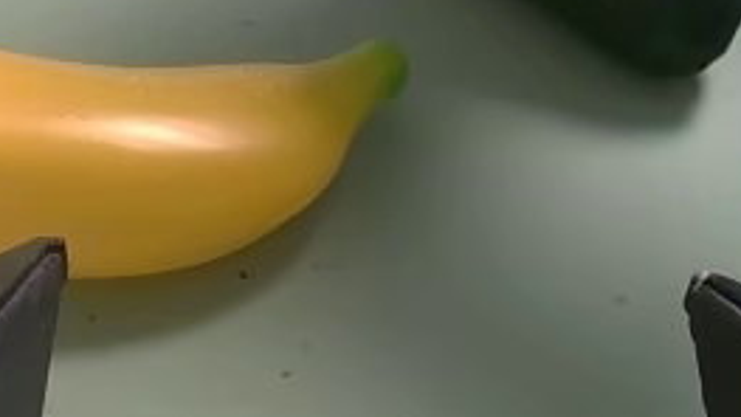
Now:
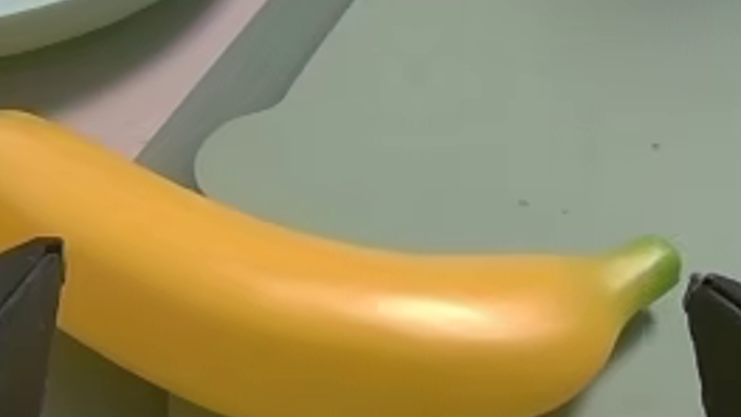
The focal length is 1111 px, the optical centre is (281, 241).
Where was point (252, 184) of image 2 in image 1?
out of view
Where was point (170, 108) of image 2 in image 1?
out of view
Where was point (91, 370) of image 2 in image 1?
out of view
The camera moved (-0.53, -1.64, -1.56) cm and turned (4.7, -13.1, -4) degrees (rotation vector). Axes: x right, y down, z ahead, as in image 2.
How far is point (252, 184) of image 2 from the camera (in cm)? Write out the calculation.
Same point in image 1: out of view, so can't triangulate
Estimated depth ≈ 24.8 cm
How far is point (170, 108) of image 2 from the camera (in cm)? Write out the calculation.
Same point in image 1: out of view, so can't triangulate
Estimated depth ≈ 27.3 cm
